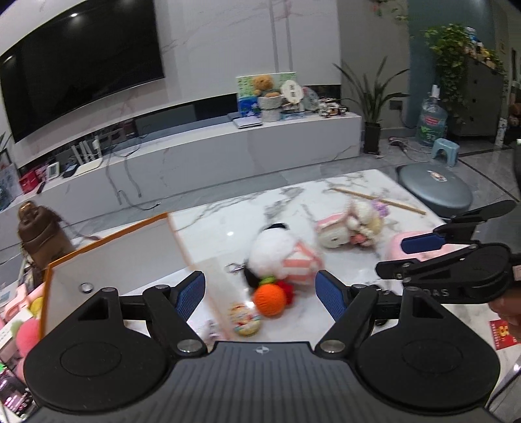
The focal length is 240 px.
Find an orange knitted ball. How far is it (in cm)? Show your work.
Position in the image: (268, 297)
Edges: (256, 306), (284, 292)
Size in the image = sqrt((284 - 256)^2 + (306 - 292)^2) = 31 px
True size: about 3.9 cm
Distance from the camera = focal length * true size / size in the image = 240 * 3.9 / 31 = 30.2 cm
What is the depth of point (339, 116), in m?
1.423
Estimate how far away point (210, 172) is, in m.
1.390
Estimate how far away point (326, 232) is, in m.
0.374
